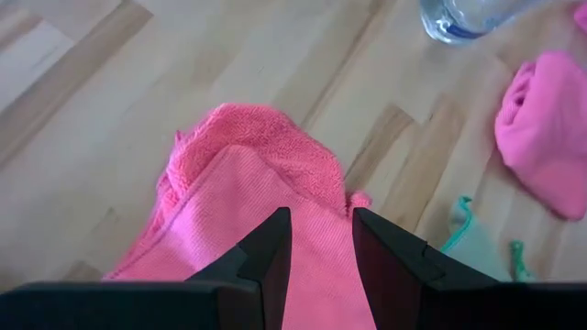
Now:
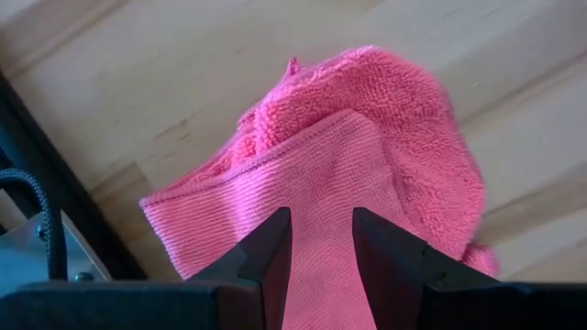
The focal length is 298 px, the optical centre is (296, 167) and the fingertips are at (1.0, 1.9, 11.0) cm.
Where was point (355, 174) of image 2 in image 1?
[253, 182]
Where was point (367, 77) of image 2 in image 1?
[230, 122]
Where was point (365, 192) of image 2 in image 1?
[265, 191]
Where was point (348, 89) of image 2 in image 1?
[222, 133]
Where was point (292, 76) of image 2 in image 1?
[180, 140]
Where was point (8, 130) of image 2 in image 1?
out of view
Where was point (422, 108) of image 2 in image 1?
[273, 127]
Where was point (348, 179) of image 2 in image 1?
[250, 187]
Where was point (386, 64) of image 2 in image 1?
[237, 110]
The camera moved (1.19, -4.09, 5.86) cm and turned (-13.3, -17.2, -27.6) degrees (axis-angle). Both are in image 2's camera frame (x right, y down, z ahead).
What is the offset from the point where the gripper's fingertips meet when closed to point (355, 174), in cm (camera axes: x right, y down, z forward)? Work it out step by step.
In image 1: (253, 182)
Lens distortion: small
With the camera's turn undone = (253, 182) rotated by (13.3, 17.2, 27.6) degrees = (355, 114)
Parallax in y = 114 - 174 = -60 px
Pixels from centre = 114 - 167 = -53 px
Depth = (focal length * move down - pixels from centre * move ahead) / parallax = (298 * (-4.09) - (-53) * 5.86) / (-60) = (-1218.82 - (-310.58)) / (-60) = -908.24 / (-60) = 15.1 cm
Right of the camera = (x - centre x) * depth / focal length = (355 - 296) * 15.1 / 298 = 3.0 cm
Down from the camera = (y - centre y) * depth / focal length = (174 - 167) * 15.1 / 298 = 0.4 cm
Offset = (right, down, depth) - fingertips = (3.0, 0.4, 15.1) - (1.0, 1.9, 11.0) = (2.0, -1.5, 4.1) cm
If I closed now, would that point be between the fingertips? no
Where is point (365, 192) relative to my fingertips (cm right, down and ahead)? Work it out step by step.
In image 1: (265, 191)
Lens distortion: small
With the camera's turn undone = (265, 191) rotated by (13.3, 17.2, 27.6) degrees = (361, 128)
Parallax in y = 128 - 192 = -64 px
Pixels from centre = 128 - 167 = -39 px
Depth = (focal length * move down - pixels from centre * move ahead) / parallax = (298 * (-4.09) - (-39) * 5.86) / (-64) = (-1218.82 - (-228.54)) / (-64) = -990.28 / (-64) = 15.5 cm
Right of the camera = (x - centre x) * depth / focal length = (365 - 296) * 15.5 / 298 = 3.6 cm
Down from the camera = (y - centre y) * depth / focal length = (192 - 167) * 15.5 / 298 = 1.3 cm
Offset = (right, down, depth) - fingertips = (3.6, 1.3, 15.5) - (1.0, 1.9, 11.0) = (2.6, -0.6, 4.5) cm
If I closed now, would that point be between the fingertips? no
